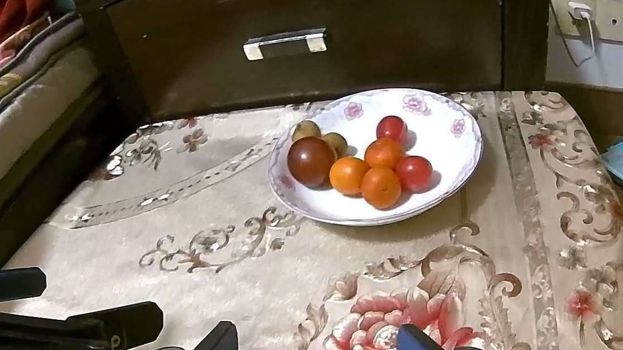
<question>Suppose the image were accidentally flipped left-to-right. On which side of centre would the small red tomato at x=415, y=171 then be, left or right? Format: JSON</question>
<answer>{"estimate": "left"}</answer>
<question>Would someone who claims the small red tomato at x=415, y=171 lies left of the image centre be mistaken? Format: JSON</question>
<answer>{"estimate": "yes"}</answer>
